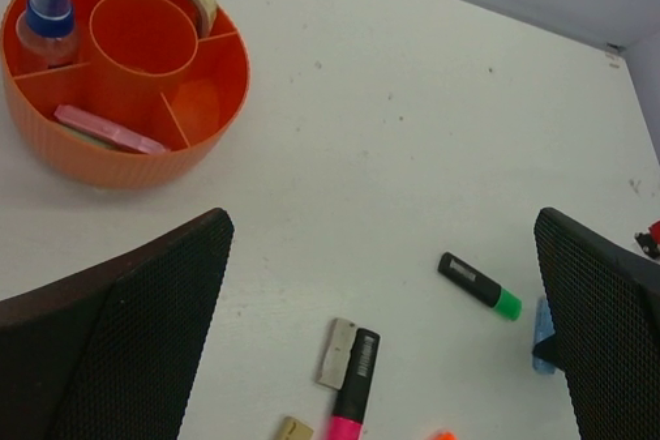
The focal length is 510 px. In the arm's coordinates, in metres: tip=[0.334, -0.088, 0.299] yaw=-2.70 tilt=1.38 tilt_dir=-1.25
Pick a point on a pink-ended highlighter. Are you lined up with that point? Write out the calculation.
Pink-ended highlighter: pixel (351, 400)
Where the gripper would land if lowered straight down: (171, 354)
Gap right in the image ~ 0.141 m
Gap up in the image ~ -0.026 m
Image right, in the arm's axes = (cos(yaw), sin(yaw)) = (cos(-2.70), sin(-2.70)) = (-0.904, -0.427)
Image up, in the arm's axes = (-sin(yaw), cos(yaw)) = (0.427, -0.904)
Move = gap right * image right + gap up * image up = 0.141 * (-0.904, -0.427) + (-0.026) * (0.427, -0.904) = (-0.139, -0.037) m
Goal = tip + move = (0.334, -0.088) + (-0.139, -0.037) = (0.195, -0.125) m
Distance to move = sqrt((-0.139)**2 + (-0.037)**2) = 0.144 m
Lined up (within 0.02 m)? 0.144 >= 0.02, so no
